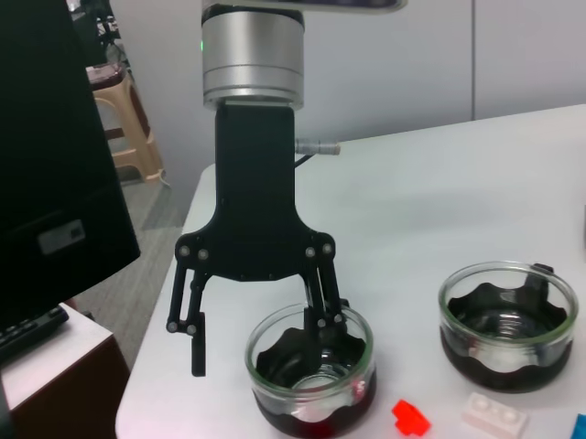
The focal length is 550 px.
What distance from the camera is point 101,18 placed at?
3566 mm

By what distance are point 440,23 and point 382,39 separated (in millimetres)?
63

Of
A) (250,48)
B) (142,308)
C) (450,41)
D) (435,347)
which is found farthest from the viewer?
(142,308)

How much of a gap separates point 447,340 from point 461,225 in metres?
0.163

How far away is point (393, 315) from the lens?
394 mm

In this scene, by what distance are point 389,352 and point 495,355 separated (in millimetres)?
78

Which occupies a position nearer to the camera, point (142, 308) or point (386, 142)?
point (386, 142)

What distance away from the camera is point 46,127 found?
0.559m

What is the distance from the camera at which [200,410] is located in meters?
0.353

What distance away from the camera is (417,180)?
547 mm

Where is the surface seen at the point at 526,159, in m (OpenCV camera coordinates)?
(0.221, -0.061, 0.544)

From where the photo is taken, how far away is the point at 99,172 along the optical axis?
62.5cm

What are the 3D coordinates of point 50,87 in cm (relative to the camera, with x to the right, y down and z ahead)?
(-24.1, -13.1, 54.4)

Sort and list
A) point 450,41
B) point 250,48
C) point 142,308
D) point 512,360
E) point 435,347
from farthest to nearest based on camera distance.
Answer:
1. point 142,308
2. point 450,41
3. point 435,347
4. point 512,360
5. point 250,48

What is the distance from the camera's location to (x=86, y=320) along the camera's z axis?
2.559 ft

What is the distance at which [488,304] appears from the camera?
0.356 meters

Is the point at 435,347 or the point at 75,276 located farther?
the point at 75,276

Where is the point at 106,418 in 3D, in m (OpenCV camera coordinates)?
(-0.266, 0.272, 0.777)

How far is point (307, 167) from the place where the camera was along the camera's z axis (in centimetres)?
61.5

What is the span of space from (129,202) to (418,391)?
2.015 m

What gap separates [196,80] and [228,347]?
14.21 inches

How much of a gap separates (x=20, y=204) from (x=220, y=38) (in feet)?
1.350

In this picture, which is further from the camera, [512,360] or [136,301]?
[136,301]
